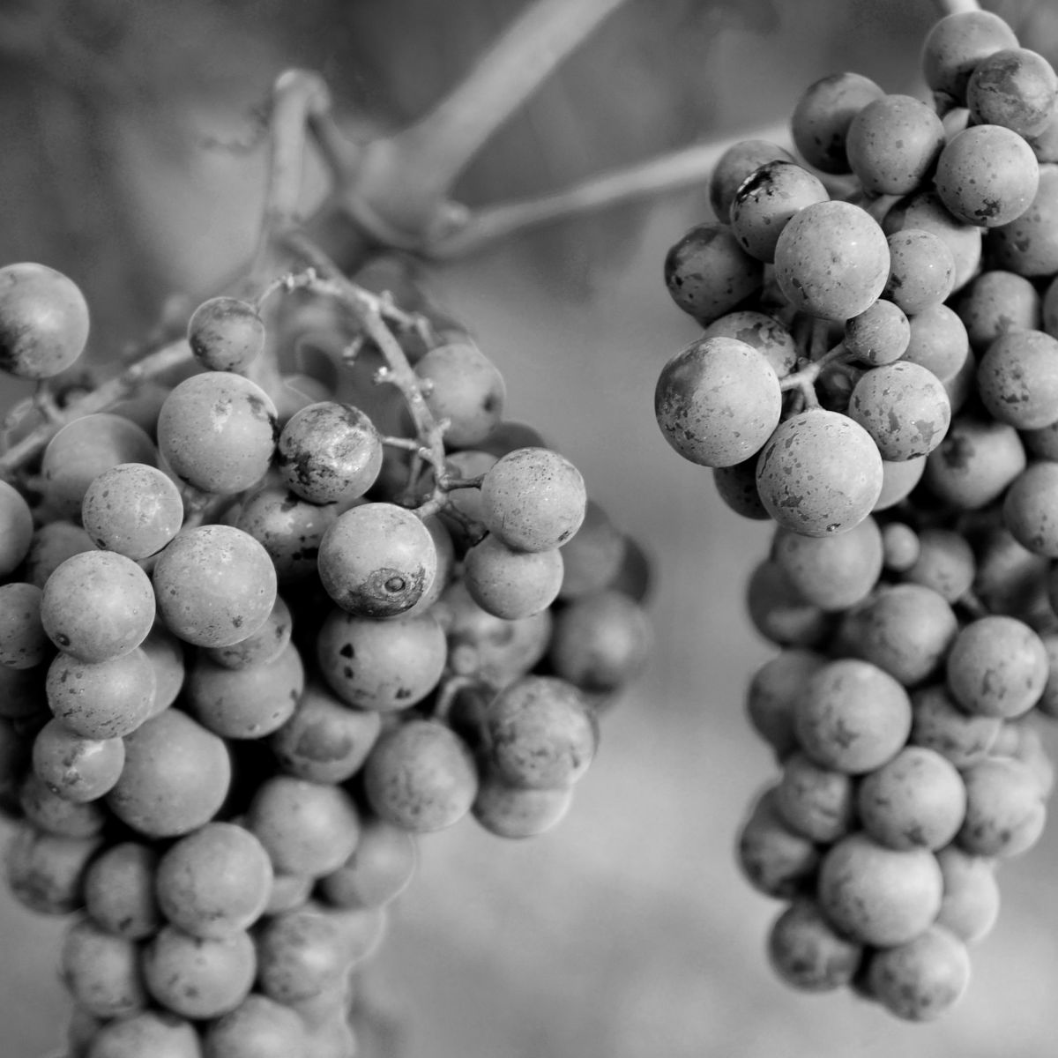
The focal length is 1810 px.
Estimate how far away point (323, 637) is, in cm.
20.0
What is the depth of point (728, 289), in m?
0.196
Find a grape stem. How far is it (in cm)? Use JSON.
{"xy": [814, 374], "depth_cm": 18.6}
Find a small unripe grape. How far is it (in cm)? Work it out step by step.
Location: (718, 401)
Opposite edges: (688, 458), (748, 344)
Apparent span = √((748 - 688)² + (458 - 344)²) = 129 px
Physical span ≈ 1.3 cm
Distance = focal length × physical span / apparent span = 1810 × 1.3 / 129 = 18.2 cm
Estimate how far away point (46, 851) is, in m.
0.207
